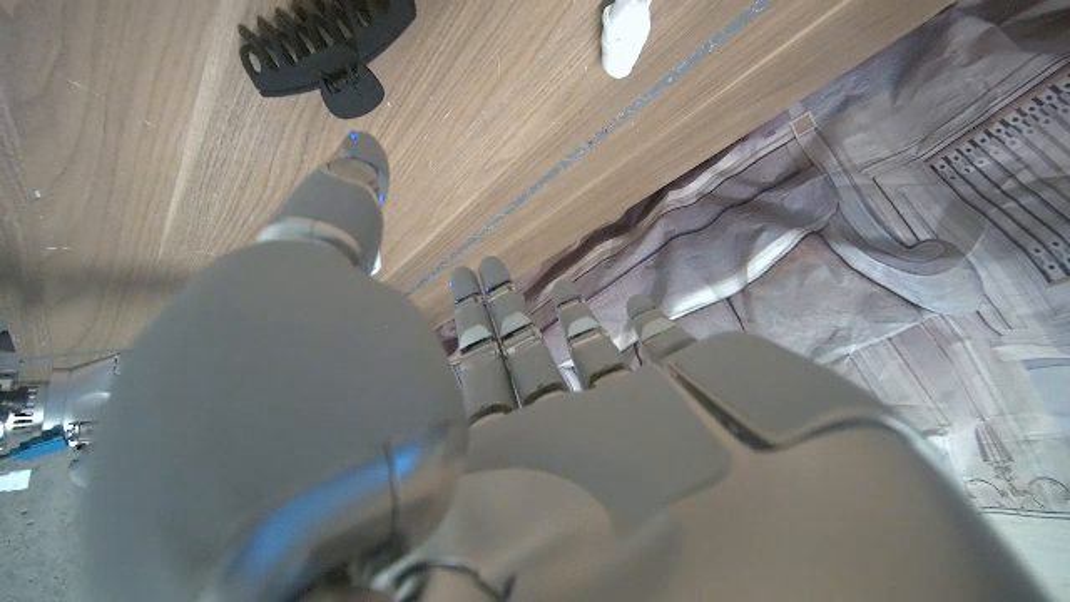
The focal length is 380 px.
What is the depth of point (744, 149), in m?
0.595
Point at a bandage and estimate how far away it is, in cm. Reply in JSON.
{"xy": [624, 34], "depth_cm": 28.7}
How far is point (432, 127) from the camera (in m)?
0.355
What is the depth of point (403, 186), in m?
0.425
